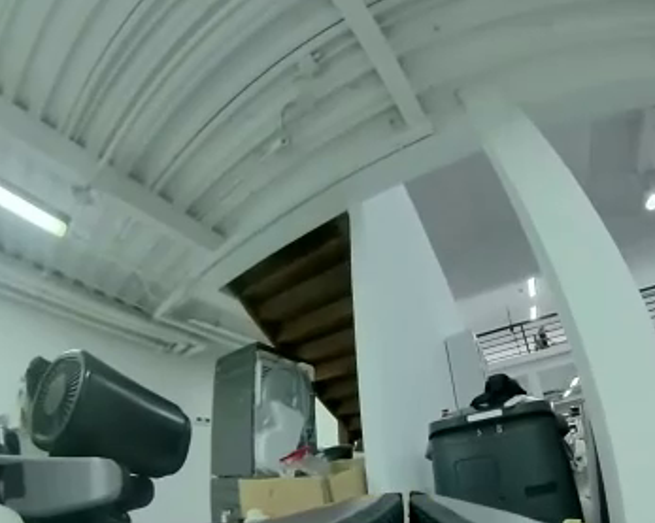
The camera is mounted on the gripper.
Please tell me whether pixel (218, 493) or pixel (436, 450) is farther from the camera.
Pixel (218, 493)
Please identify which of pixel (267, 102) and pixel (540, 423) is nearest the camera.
Pixel (540, 423)
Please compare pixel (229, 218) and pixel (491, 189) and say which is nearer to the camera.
Pixel (229, 218)
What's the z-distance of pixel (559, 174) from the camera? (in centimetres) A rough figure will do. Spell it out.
Eighty-three centimetres
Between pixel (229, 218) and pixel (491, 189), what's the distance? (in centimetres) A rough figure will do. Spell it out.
Four hundred sixty centimetres
